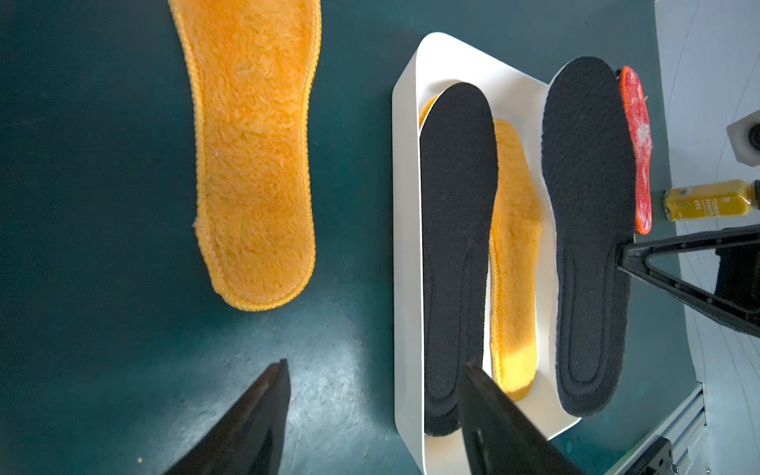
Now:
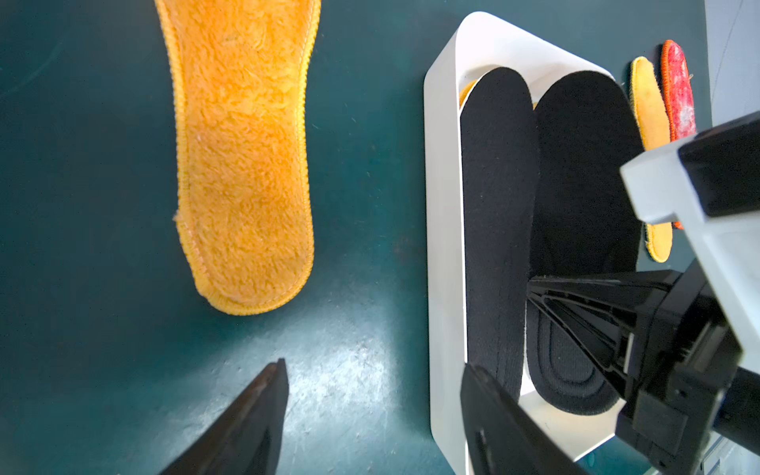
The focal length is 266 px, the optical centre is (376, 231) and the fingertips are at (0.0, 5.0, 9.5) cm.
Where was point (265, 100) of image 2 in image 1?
[273, 121]
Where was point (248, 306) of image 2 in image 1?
[258, 302]
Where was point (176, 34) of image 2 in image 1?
[198, 65]
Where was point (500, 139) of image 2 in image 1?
[462, 147]
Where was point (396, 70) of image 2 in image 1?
[367, 85]
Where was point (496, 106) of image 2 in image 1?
[457, 117]
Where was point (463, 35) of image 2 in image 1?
[424, 52]
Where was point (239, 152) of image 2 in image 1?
[251, 166]
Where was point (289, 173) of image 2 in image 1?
[294, 184]
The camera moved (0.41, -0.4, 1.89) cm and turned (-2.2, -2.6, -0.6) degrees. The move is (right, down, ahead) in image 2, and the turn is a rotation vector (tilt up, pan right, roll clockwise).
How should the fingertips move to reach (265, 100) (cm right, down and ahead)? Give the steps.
Same point in image 1: (273, 121)
Lens distortion: small
Without the rotation = (273, 121) rotated by (2.2, 2.6, 0.6) degrees = (286, 110)
Disparity in x = 286 − 265 = 21 px
Pixels from centre = 286 − 376 = -90 px
Depth = (focal length × move right − pixels from centre × move ahead) ÷ disparity = (266 × 0.41 − (-90) × 1.89) ÷ 21 = (109.06 − (-170.1)) ÷ 21 = 279.16 ÷ 21 = 13.3 cm
Right of the camera ≈ -5.6 cm
Down from the camera ≈ -6.1 cm
From the fingertips = (right, down, depth) − fingertips = (-5.6, -6.1, 13.3) − (0.0, 5.0, 9.5) = (-5.6, -11.1, 3.8) cm
Between the fingers? no
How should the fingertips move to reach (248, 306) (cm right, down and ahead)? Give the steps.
Same point in image 1: (258, 302)
Lens distortion: small
Without the rotation = (258, 302) rotated by (2.2, 2.6, 0.6) degrees = (273, 289)
Disparity in x = 273 − 248 = 25 px
Pixels from centre = 273 − 376 = -103 px
Depth = (focal length × move right − pixels from centre × move ahead) ÷ disparity = (266 × 0.41 − (-103) × 1.89) ÷ 25 = (109.06 − (-194.67)) ÷ 25 = 303.73 ÷ 25 = 12.1 cm
Right of the camera ≈ -5.9 cm
Down from the camera ≈ 3.2 cm
From the fingertips = (right, down, depth) − fingertips = (-5.9, 3.2, 12.1) − (0.0, 5.0, 9.5) = (-5.9, -1.8, 2.6) cm
Between the fingers? no
